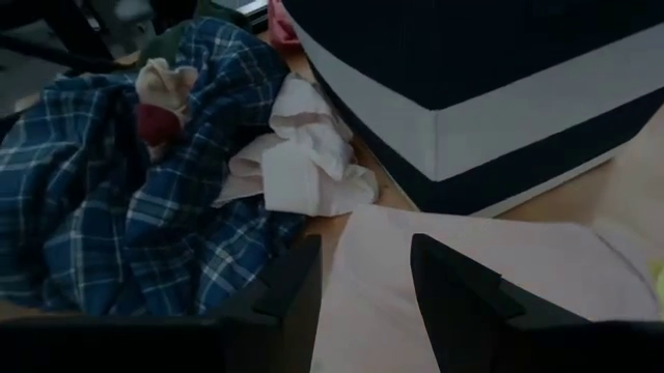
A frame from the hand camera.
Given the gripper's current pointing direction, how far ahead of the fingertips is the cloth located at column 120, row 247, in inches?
5.3 inches from the fingertips.

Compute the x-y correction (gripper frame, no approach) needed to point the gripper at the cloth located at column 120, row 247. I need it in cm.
Shift 18.0 centimetres left and 8.1 centimetres down.

